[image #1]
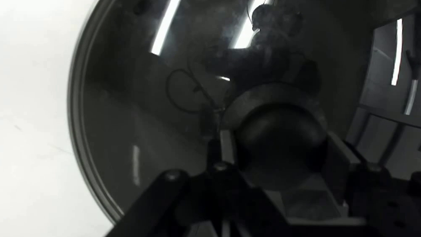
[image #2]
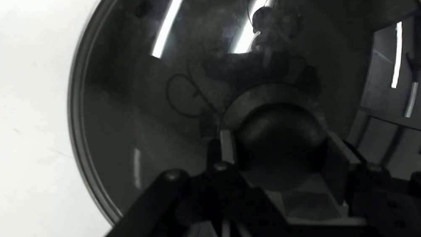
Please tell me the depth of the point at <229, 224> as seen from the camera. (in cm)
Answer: Its depth is about 10.2 centimeters.
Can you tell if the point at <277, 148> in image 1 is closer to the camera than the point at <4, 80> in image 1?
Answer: yes
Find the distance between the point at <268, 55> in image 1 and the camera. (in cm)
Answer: The point at <268, 55> in image 1 sits about 20.1 centimeters away.
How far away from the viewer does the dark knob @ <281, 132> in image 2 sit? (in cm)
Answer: Estimated at 15.1 centimeters.
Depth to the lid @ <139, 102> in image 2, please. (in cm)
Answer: Depth: 21.1 centimeters.
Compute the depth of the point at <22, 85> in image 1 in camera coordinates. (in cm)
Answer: 30.8 centimeters or so.
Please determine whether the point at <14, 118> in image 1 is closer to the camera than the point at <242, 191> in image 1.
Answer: no
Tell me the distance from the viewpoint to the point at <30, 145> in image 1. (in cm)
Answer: 32.4 centimeters or so.
